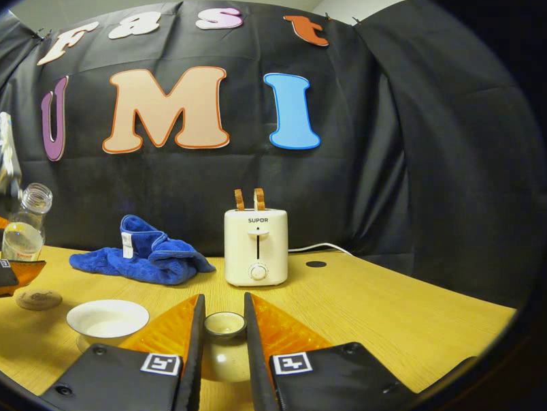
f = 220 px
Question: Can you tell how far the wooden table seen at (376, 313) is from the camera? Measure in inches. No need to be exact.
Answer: 11 in

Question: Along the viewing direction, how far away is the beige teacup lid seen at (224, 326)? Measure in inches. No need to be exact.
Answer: 4 in

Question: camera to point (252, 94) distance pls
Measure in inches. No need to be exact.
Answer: 25 in

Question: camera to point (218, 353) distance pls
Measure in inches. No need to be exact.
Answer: 3 in

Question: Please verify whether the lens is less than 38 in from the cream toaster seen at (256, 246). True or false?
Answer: true

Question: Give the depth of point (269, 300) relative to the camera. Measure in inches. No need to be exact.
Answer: 14 in

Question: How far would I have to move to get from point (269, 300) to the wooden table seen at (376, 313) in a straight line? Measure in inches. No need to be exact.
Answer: 7 in

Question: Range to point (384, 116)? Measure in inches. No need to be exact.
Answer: 27 in

